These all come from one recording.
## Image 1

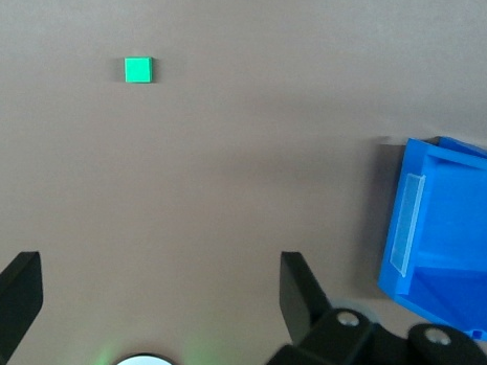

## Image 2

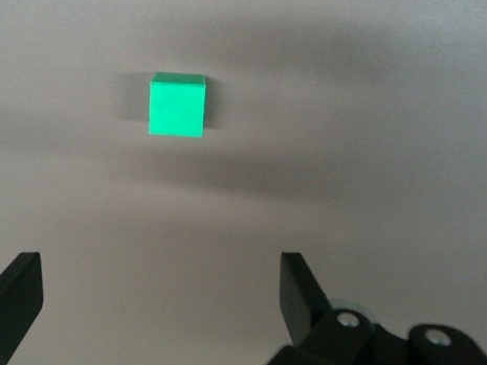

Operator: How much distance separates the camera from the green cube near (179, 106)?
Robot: It's 0.248 meters away.
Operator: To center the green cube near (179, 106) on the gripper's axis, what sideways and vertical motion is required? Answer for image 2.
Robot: 0.005 meters right and 0.067 meters up in the gripper frame.
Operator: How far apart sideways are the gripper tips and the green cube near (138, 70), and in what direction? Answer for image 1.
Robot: About 0.059 meters left.
